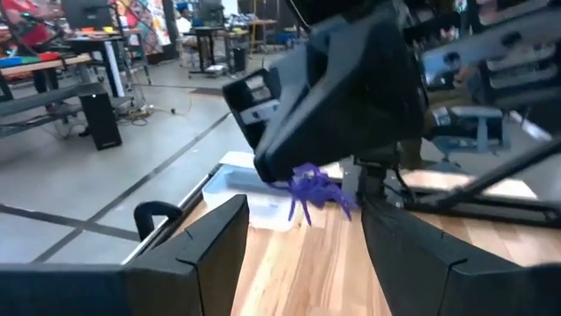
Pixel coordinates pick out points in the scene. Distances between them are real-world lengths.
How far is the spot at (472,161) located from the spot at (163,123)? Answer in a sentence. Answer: The Euclidean distance from the spot at (472,161) to the spot at (163,123) measures 343 centimetres.
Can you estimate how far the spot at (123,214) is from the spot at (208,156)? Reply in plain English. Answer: Straight-line distance, the spot at (208,156) to the spot at (123,214): 100 centimetres.
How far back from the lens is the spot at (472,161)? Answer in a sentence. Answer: The range from the camera to the spot at (472,161) is 218 centimetres.
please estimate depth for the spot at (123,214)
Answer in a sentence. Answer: The z-distance from the camera to the spot at (123,214) is 200 centimetres.
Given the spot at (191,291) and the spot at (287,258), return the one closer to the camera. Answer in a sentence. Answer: In this photo, of the spot at (191,291) and the spot at (287,258), the one closer to the camera is the spot at (191,291).
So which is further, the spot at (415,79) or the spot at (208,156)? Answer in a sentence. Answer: Looking at the spot at (415,79) and the spot at (208,156), the one further back is the spot at (208,156).
